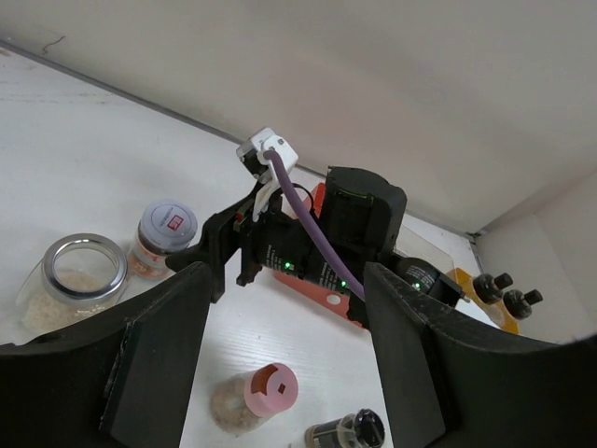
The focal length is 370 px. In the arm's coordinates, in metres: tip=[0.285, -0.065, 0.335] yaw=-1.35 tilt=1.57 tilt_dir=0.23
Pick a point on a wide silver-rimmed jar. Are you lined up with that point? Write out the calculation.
Wide silver-rimmed jar: at (77, 280)
Where the gripper would land if lowered straight down: (129, 420)
Gap right in the picture ≈ -0.094 m
Gap up in the picture ≈ 0.127 m
Picture right, in the arm's axes = (cos(yaw), sin(yaw)) = (cos(-1.35), sin(-1.35)) = (0.219, -0.976)
Picture up, in the arm's axes = (-sin(yaw), cos(yaw)) = (0.976, 0.219)
Move = gap right * picture right + gap up * picture up = -0.094 * (0.219, -0.976) + 0.127 * (0.976, 0.219) = (0.103, 0.120) m
Goal = tip + move = (0.285, -0.065) + (0.103, 0.120) = (0.388, 0.055) m
Length of the move = sqrt(0.103^2 + 0.120^2) = 0.158 m
Lined up (within 0.02 m)? 0.158 >= 0.02, so no
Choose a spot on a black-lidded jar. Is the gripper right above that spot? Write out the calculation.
Black-lidded jar: at (359, 429)
Where the gripper would land if lowered straight down: (129, 420)
Gap right in the picture ≈ 0.216 m
Gap up in the picture ≈ -0.003 m
Picture right, in the arm's axes = (cos(yaw), sin(yaw)) = (cos(-1.35), sin(-1.35)) = (0.219, -0.976)
Picture up, in the arm's axes = (-sin(yaw), cos(yaw)) = (0.976, 0.219)
Move = gap right * picture right + gap up * picture up = 0.216 * (0.219, -0.976) + (-0.003) * (0.976, 0.219) = (0.044, -0.211) m
Goal = tip + move = (0.285, -0.065) + (0.044, -0.211) = (0.329, -0.276) m
Length of the move = sqrt(0.044^2 + (-0.211)^2) = 0.216 m
Lined up (within 0.02 m)? 0.216 >= 0.02, so no
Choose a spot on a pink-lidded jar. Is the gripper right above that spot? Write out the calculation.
Pink-lidded jar: at (252, 397)
Where the gripper would land if lowered straight down: (129, 420)
Gap right in the picture ≈ 0.095 m
Gap up in the picture ≈ 0.017 m
Picture right, in the arm's axes = (cos(yaw), sin(yaw)) = (cos(-1.35), sin(-1.35)) = (0.219, -0.976)
Picture up, in the arm's axes = (-sin(yaw), cos(yaw)) = (0.976, 0.219)
Move = gap right * picture right + gap up * picture up = 0.095 * (0.219, -0.976) + 0.017 * (0.976, 0.219) = (0.037, -0.089) m
Goal = tip + move = (0.285, -0.065) + (0.037, -0.089) = (0.322, -0.154) m
Length of the move = sqrt(0.037^2 + (-0.089)^2) = 0.096 m
Lined up (within 0.02 m)? 0.096 >= 0.02, so no
